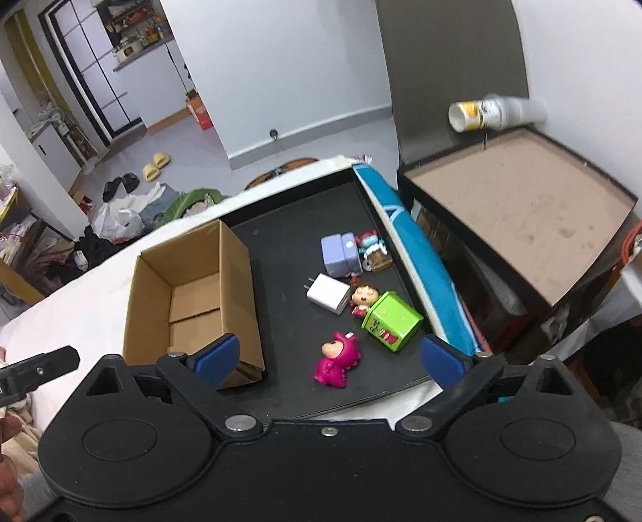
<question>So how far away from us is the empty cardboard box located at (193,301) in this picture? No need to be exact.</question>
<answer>I'd estimate 44 cm.</answer>
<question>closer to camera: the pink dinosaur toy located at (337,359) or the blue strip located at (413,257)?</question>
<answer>It looks like the pink dinosaur toy is nearer.</answer>
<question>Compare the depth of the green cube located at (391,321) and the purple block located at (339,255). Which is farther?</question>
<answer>The purple block is the more distant one.</answer>
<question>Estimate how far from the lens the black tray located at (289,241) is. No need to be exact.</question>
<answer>It's 47 cm away.</answer>
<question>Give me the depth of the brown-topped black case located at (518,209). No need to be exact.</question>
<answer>The depth is 44 cm.</answer>
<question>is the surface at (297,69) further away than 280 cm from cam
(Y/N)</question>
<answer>N</answer>
